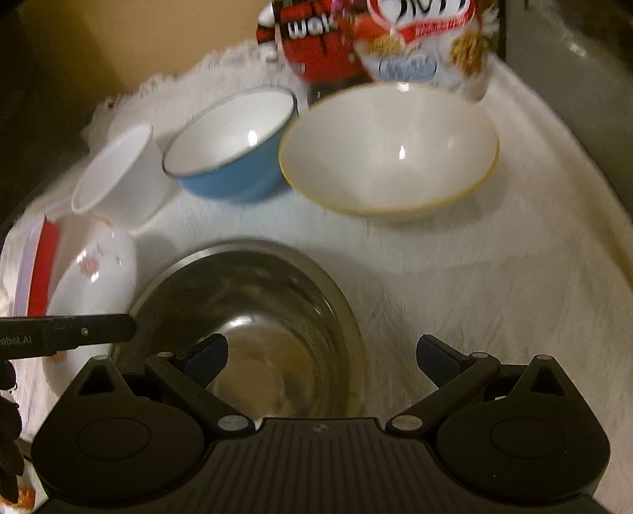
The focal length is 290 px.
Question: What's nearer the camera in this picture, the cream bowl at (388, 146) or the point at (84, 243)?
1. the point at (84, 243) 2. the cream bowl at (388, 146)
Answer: 2

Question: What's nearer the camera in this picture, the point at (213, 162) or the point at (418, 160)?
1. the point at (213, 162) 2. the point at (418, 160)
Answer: 2

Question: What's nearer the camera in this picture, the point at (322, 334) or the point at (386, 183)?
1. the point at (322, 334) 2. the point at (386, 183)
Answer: 1

